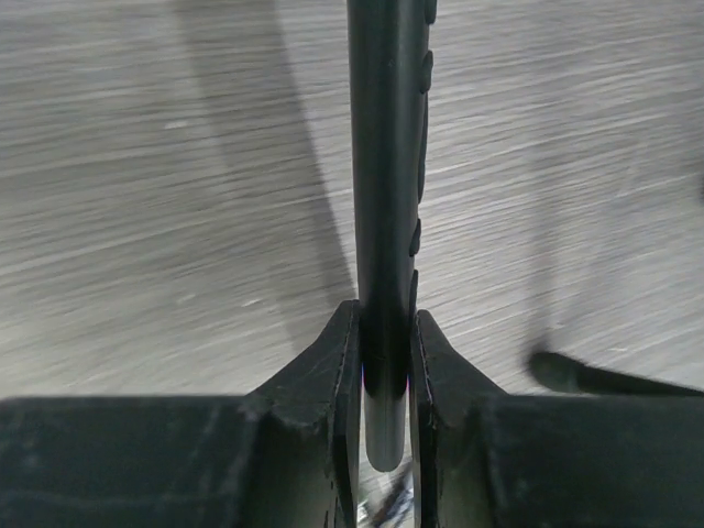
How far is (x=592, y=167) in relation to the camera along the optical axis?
0.20 meters

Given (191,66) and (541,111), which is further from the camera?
(541,111)

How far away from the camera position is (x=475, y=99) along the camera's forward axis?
7.06 inches

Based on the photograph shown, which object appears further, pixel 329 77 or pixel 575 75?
pixel 575 75

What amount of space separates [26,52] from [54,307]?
75 mm

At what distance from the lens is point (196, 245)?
0.17 meters

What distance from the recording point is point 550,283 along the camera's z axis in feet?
0.70

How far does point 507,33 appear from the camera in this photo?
175 millimetres

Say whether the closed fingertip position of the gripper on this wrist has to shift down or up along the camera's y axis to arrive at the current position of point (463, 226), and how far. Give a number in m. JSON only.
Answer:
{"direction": "up", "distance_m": 0.033}

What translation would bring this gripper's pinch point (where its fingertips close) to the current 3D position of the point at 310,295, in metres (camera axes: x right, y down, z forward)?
(-0.027, -0.005, 0.034)

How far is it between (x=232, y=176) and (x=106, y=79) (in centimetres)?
4.4

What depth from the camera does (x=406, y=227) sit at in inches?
3.90

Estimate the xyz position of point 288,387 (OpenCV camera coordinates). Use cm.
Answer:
(-1.1, 2.2, 8.5)

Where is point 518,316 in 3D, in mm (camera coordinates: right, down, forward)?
(78, 24, 215)

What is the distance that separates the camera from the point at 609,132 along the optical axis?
0.20 metres

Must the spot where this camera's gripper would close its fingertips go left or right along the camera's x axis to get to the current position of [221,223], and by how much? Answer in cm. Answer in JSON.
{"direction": "left", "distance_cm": 5.5}

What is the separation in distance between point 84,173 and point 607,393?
21.0cm

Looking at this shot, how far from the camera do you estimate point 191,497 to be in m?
0.03

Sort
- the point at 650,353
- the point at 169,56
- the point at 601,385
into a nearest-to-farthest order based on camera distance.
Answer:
the point at 169,56 < the point at 601,385 < the point at 650,353

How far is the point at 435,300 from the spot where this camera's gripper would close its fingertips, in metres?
0.06

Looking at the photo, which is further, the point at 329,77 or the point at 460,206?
the point at 460,206

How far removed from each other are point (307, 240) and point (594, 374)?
136 mm

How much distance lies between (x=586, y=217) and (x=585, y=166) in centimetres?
2.4

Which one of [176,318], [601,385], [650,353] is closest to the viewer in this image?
[176,318]

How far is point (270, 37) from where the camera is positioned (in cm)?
15.4

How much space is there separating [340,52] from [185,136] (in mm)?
58

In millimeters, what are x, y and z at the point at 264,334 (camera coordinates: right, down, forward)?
(-32, 27, 183)
